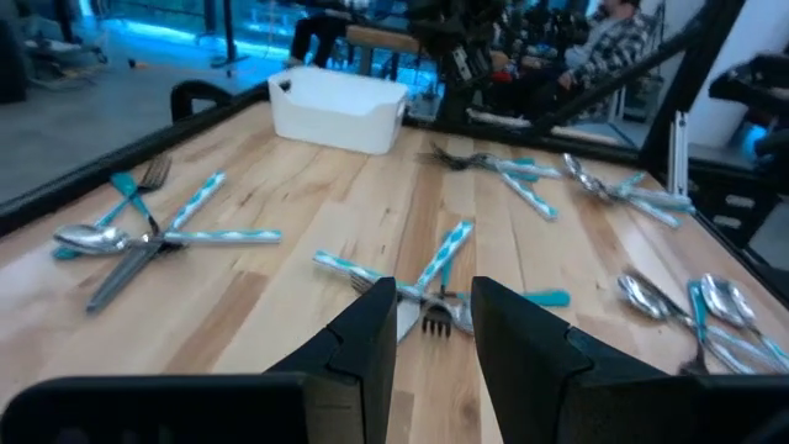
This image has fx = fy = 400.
the teal-and-white handle at (546, 210) from gripper fingertips (centimetres)	43.9
